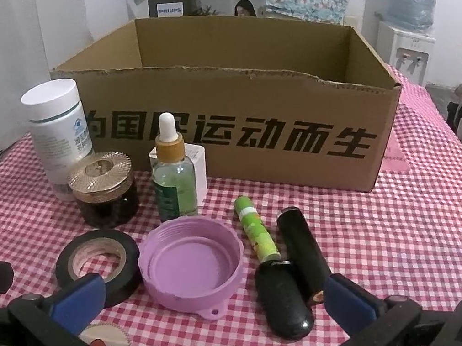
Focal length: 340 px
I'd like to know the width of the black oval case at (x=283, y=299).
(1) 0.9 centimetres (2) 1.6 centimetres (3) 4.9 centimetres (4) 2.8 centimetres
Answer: 4
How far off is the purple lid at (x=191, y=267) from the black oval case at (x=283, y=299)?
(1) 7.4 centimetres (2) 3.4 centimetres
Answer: 1
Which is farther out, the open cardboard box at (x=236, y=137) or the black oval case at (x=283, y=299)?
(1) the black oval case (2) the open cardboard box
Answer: 2
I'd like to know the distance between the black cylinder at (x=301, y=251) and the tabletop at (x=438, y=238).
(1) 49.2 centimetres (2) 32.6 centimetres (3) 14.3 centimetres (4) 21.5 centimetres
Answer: 3
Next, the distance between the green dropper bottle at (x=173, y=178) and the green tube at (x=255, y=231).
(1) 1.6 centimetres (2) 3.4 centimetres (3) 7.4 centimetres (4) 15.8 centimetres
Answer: 3
